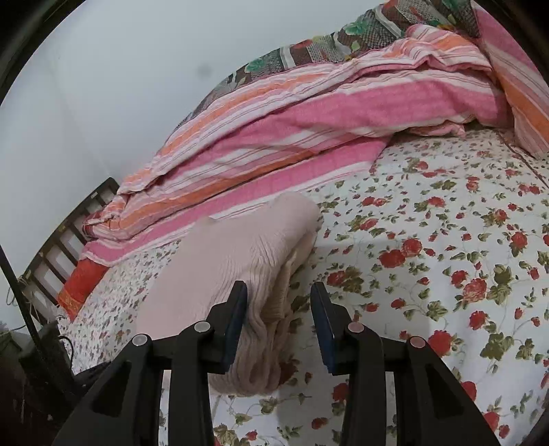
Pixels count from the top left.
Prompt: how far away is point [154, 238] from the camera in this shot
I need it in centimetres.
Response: 54.6 cm

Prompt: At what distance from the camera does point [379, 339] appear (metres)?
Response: 0.068 m

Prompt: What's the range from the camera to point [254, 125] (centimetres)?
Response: 35.3 cm

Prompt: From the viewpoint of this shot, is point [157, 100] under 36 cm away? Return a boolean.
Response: False

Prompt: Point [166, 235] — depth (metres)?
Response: 0.512 m

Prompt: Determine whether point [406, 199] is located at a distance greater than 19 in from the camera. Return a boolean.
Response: False

